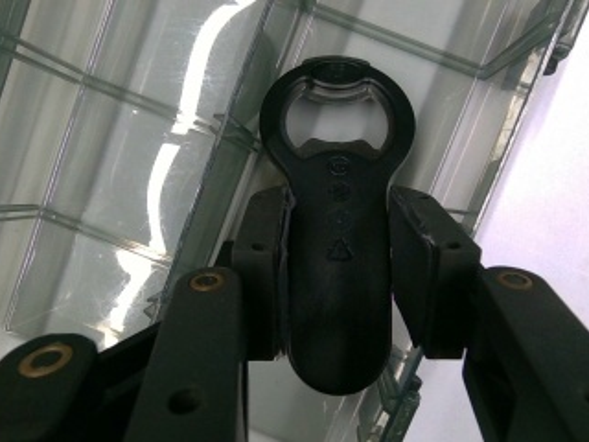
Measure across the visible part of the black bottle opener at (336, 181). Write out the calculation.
Actual size ≈ 9.7 cm
Opposite edges: (336, 58), (336, 393)
Apparent size = 393 − 58 = 335 px
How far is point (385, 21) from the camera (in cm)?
13.0
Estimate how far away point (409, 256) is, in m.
0.084
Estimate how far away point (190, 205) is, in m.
0.137
